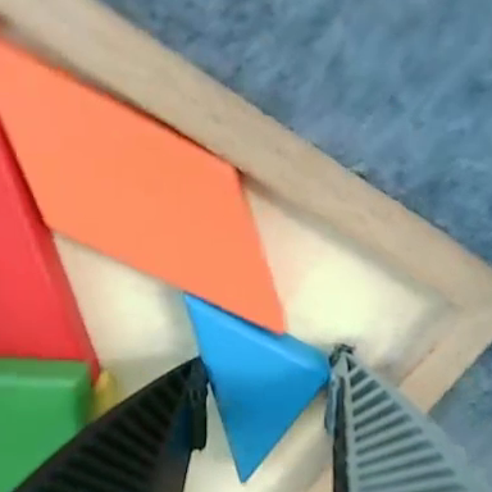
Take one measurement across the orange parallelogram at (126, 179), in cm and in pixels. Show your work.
Physical size ~ 2.6 cm
Opposite edges: (92, 246), (156, 121)
Size in pixels = sqrt((156 - 92)**2 + (246 - 121)**2) = 140 px
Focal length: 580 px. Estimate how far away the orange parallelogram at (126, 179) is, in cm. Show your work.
Depth = focal length * physical size / size in pixels = 580 * 2.6 / 140 = 10.8 cm
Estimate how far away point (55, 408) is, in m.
0.109
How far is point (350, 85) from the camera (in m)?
0.096
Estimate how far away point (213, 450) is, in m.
0.130
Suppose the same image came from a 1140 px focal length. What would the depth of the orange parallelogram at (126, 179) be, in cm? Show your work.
Depth = focal length * physical size / size in pixels = 1140 * 2.6 / 140 = 21.2 cm
